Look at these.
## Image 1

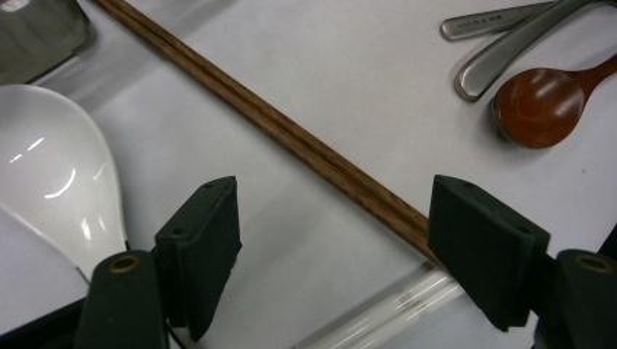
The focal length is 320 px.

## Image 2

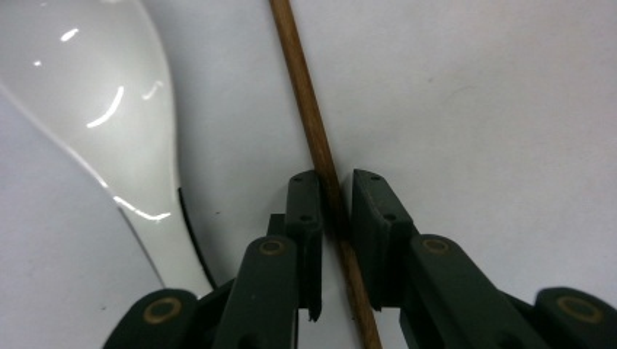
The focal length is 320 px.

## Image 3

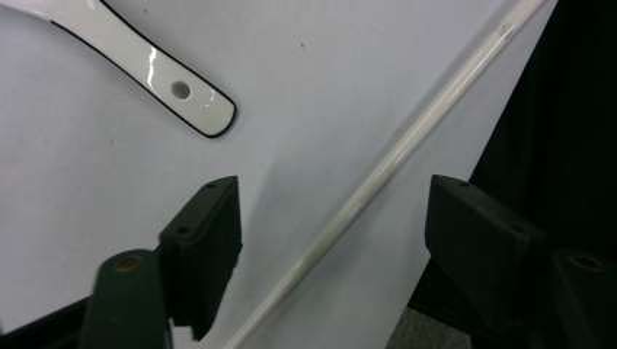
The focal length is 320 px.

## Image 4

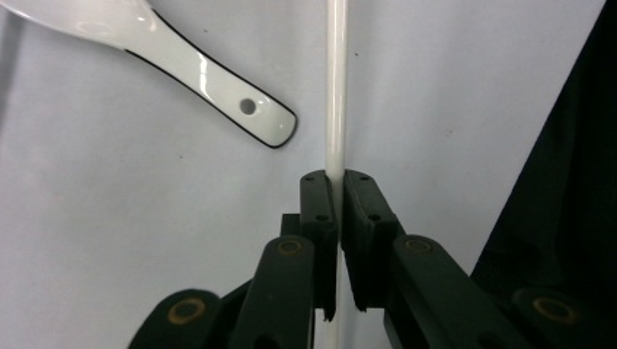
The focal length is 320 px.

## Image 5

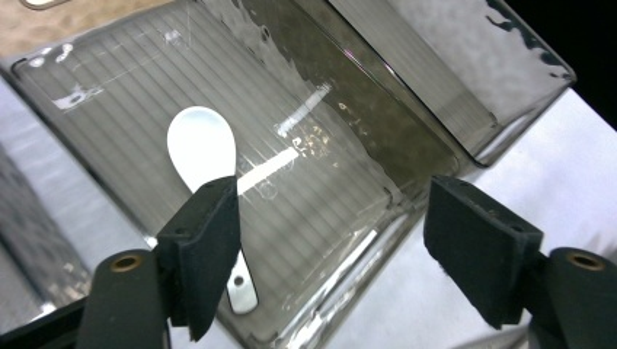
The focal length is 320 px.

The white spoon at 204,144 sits 8.3 inches from the camera.
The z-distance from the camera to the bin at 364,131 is 9.7 inches.
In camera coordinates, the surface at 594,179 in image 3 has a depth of 6.2 inches.
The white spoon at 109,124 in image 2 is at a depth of 3.9 inches.
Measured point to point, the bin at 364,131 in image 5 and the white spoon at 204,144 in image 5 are 4.7 inches apart.
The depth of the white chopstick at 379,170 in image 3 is 5.1 inches.
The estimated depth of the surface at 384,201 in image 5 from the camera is 10.0 inches.
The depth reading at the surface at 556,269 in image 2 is 5.0 inches.
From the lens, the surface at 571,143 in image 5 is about 13.3 inches away.
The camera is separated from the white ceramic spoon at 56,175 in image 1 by 4.6 inches.
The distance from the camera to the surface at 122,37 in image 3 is 4.5 inches.
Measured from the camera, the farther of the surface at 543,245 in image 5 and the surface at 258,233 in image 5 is the surface at 543,245 in image 5.
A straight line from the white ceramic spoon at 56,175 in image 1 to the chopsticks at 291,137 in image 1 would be 3.7 inches long.
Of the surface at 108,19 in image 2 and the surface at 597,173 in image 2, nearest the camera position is the surface at 108,19 in image 2.
